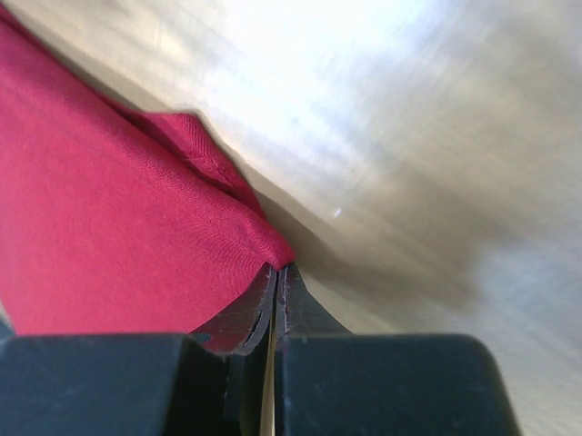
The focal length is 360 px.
the pale wooden tabletop at column 436, row 136 camera range - 10.9 cm
the spot at column 246, row 66 camera range - 12.9 cm
the spot at column 56, row 249 camera range - 23.2 cm
the spot at column 501, row 118 camera range - 9.9 cm
the spot at column 106, row 37 camera range - 15.4 cm
